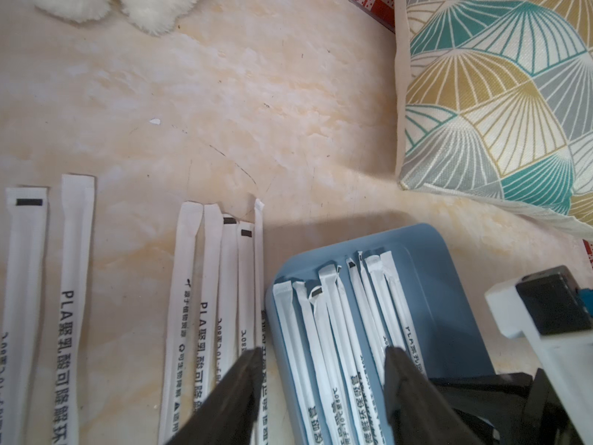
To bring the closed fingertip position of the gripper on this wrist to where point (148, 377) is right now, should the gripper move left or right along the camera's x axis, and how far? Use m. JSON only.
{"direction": "left", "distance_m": 0.095}

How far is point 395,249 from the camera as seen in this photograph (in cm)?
25.7

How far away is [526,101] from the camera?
0.620ft

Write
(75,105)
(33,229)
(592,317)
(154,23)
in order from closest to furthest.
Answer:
1. (592,317)
2. (33,229)
3. (75,105)
4. (154,23)

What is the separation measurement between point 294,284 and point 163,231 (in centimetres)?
10.0

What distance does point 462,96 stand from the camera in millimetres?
187

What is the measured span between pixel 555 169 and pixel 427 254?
13.6 cm

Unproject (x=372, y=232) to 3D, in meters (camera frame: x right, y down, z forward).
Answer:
(0.081, 0.010, 0.256)

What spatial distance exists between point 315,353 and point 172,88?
232mm

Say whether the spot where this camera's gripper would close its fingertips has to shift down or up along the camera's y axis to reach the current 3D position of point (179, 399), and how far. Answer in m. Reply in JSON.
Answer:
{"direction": "down", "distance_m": 0.049}

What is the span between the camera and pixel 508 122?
7.35 inches

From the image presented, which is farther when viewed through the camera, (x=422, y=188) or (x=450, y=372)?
(x=450, y=372)

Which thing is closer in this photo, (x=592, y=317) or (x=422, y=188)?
(x=592, y=317)

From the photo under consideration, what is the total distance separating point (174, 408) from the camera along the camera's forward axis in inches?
6.13

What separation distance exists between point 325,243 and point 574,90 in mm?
257

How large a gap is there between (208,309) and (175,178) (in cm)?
9.4

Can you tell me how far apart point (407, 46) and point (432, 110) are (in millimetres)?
126

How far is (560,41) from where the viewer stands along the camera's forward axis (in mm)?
193

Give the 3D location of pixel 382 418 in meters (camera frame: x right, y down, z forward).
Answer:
(0.071, 0.149, 0.197)

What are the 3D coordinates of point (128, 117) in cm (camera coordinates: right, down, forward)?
(-12.2, -7.3, 19.8)

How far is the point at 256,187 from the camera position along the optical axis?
0.22 metres

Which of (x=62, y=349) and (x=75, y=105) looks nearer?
(x=62, y=349)

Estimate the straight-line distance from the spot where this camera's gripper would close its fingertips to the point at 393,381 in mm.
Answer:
27

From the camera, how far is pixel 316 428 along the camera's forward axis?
0.18 m

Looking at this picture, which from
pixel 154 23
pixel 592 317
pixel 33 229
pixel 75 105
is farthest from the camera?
pixel 154 23

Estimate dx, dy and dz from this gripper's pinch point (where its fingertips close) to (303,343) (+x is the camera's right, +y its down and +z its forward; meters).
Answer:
(-0.004, 0.037, 0.097)

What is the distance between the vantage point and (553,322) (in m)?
0.13
